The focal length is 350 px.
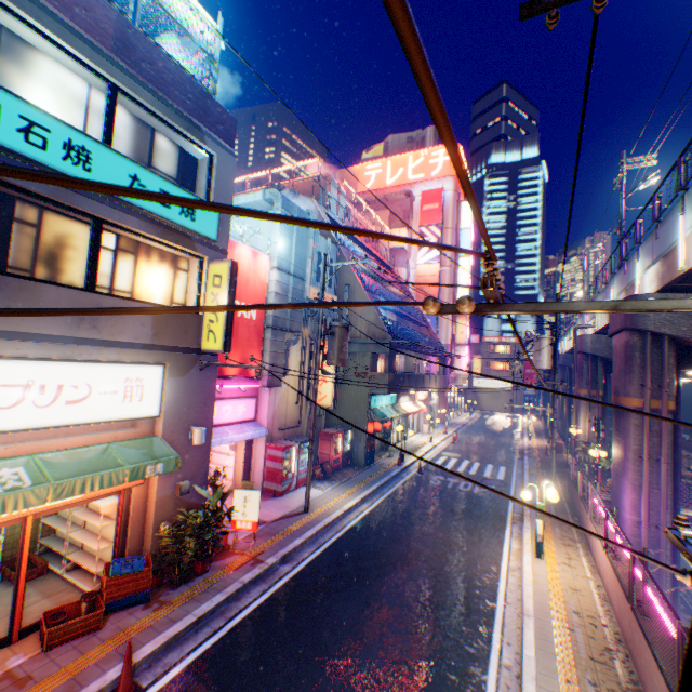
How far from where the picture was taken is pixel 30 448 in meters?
6.56

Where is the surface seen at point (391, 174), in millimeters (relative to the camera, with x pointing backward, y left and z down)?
(-44219, -5873, -21902)

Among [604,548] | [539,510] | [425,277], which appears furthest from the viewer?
[425,277]

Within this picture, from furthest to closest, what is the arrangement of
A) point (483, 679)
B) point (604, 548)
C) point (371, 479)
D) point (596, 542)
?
point (371, 479)
point (596, 542)
point (604, 548)
point (483, 679)

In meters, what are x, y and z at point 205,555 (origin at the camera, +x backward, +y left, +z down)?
(-9.22, 3.73, 5.57)

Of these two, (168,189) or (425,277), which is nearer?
(168,189)

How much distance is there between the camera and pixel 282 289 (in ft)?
48.9

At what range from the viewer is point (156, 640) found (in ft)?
22.2

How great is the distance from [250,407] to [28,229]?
9.50m

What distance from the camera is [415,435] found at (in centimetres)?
3062

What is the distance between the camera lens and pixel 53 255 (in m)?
7.06

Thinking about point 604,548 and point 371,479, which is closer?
point 604,548

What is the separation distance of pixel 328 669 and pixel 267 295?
38.6 feet

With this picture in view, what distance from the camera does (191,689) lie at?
6039 millimetres

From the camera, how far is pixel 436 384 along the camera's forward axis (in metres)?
30.6

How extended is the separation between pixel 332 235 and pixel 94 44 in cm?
1581

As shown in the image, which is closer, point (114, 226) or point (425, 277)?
point (114, 226)

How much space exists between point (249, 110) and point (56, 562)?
79.2 metres

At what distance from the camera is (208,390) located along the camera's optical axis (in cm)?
986

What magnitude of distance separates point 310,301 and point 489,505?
12580mm

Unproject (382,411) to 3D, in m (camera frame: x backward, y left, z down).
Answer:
(-21.14, -2.21, 4.00)

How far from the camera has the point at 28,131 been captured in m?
6.11

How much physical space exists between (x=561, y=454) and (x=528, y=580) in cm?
1926
